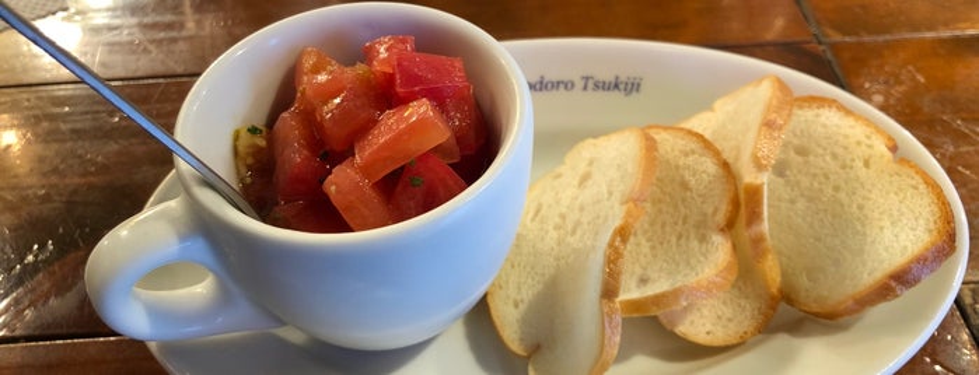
Q: Camera distance of the baguette slice seen at (x=751, y=168)? [centimetres] Number only.
A: 30
Q: Camera distance of the surface at (x=822, y=283)? [centimetres] Number only.
A: 29
Q: Camera distance of the cup handle seen at (x=174, y=304)? [centimetres] Number only.
A: 26
Q: Camera distance of the surface at (x=845, y=298)? [centimetres] Number only.
A: 29
Q: Camera distance of the surface at (x=30, y=133)? [centimetres] Number only.
A: 36
